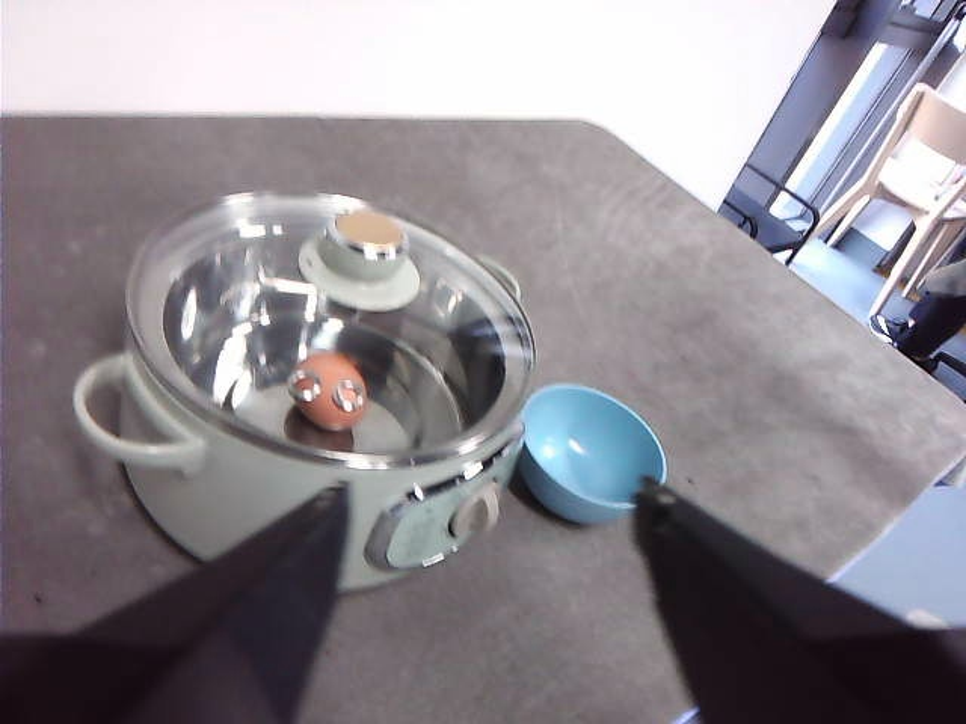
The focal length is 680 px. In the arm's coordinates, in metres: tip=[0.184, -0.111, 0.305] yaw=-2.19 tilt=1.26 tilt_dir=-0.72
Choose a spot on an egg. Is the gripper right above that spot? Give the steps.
Egg: at (328, 391)
Going straight down, the gripper lands: below the picture
Offset right in the picture ≈ -0.047 m
Offset up in the picture ≈ 0.249 m
Picture right, in the arm's axes = (cos(yaw), sin(yaw)) = (cos(-2.19), sin(-2.19)) = (-0.580, -0.814)
Picture up, in the arm's axes = (-sin(yaw), cos(yaw)) = (0.814, -0.580)
Move = offset right × picture right + offset up × picture up = -0.047 × (-0.580, -0.814) + 0.249 × (0.814, -0.580) = (0.230, -0.106) m
Target = tip + move = (0.184, -0.111) + (0.230, -0.106) = (0.414, -0.217) m
Length of the move = √(0.230² + (-0.106)²) = 0.253 m
Lined up (within 0.02 m)? 0.253 ≥ 0.02, so no
